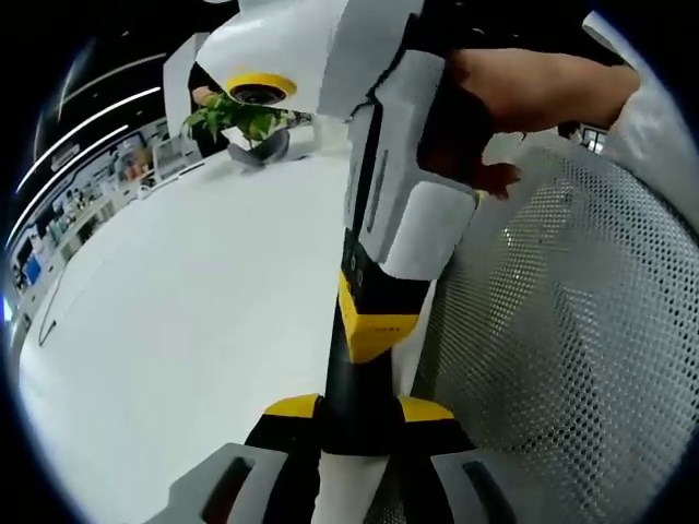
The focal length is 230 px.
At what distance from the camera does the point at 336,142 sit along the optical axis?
0.505 metres

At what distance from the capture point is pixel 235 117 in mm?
428

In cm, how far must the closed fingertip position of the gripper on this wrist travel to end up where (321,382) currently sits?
2.7

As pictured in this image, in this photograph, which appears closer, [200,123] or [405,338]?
[405,338]

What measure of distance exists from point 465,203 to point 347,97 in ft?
0.193

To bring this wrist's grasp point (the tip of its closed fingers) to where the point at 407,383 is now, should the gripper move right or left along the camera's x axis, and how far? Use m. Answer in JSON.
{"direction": "right", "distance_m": 0.032}

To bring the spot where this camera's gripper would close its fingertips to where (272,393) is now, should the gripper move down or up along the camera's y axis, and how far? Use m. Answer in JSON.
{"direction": "down", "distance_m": 0.020}

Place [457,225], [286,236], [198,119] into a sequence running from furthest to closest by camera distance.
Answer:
[198,119], [286,236], [457,225]

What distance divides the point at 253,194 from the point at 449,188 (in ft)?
1.305

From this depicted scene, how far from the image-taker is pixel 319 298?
7.29 inches

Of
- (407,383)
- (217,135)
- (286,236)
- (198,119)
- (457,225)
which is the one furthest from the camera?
(217,135)

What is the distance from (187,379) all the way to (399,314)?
0.530ft

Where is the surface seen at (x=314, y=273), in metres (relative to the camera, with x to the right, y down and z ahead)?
(-0.043, -0.008, 0.207)

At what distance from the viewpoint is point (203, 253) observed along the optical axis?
9.33 inches

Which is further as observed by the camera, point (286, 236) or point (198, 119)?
point (198, 119)

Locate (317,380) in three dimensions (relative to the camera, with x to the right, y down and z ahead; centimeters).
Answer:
(-2.8, 6.2, 13.5)

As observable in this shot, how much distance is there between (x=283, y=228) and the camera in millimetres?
267

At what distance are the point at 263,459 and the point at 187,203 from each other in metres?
0.532

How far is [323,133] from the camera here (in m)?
0.481

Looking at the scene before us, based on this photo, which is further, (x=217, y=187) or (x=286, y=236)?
(x=217, y=187)

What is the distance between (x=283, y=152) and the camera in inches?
20.15

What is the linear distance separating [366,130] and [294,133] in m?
1.017

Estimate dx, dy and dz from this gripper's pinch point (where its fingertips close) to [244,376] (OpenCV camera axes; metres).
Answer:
(-0.077, 0.014, 0.010)

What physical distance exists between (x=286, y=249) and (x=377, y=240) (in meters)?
0.190

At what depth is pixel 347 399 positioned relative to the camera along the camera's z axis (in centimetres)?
10.8

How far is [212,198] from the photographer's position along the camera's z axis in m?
0.378

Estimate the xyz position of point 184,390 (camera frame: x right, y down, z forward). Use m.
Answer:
(-0.130, 0.080, 0.119)
